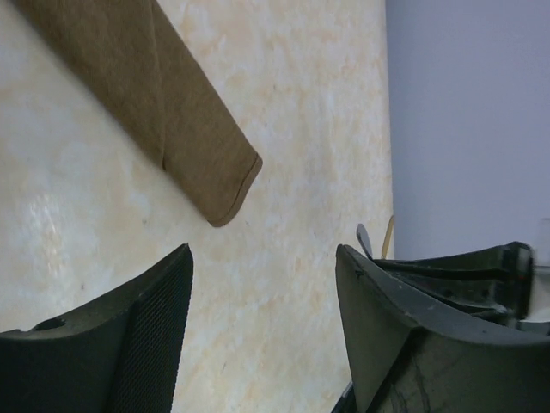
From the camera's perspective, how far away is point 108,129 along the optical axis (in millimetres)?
252

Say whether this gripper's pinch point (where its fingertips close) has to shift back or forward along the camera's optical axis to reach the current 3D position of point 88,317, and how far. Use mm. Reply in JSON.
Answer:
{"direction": "back", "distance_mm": 72}

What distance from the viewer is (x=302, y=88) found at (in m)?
0.476

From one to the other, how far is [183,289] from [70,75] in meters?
0.177

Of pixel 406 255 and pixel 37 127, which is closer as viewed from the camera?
pixel 37 127

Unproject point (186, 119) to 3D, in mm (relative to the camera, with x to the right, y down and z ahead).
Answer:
(-68, -67, 283)

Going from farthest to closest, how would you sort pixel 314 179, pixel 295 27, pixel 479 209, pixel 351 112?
pixel 479 209 > pixel 351 112 > pixel 314 179 > pixel 295 27

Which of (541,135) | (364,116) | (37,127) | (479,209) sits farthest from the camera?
(479,209)

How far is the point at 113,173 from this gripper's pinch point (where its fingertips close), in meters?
0.159

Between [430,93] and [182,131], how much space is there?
673 mm

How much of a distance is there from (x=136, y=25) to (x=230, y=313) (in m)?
0.267

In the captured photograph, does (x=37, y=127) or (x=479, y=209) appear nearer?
(x=37, y=127)

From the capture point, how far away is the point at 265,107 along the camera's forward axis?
1.339ft

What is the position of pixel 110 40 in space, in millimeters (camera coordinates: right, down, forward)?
(-102, -102, 225)

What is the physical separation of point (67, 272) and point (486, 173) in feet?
2.604

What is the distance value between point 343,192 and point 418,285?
0.277 meters

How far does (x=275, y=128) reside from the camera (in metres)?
0.425

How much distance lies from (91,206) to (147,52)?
4.26 inches

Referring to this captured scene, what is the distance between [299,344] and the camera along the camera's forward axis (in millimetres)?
495

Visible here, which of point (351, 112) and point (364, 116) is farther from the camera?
point (364, 116)

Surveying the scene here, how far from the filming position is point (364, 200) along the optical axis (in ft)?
2.236

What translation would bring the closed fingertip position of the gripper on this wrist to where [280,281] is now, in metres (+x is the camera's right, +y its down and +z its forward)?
(0.011, 0.071, 0.300)

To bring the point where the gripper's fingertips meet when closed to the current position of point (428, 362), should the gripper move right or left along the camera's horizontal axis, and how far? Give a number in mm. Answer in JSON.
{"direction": "right", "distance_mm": 31}

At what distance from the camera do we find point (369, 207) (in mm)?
707

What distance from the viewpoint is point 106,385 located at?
6.8 cm

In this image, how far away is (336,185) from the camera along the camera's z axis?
0.576 metres

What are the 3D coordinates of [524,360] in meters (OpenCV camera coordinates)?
(0.030, 0.019, 0.045)
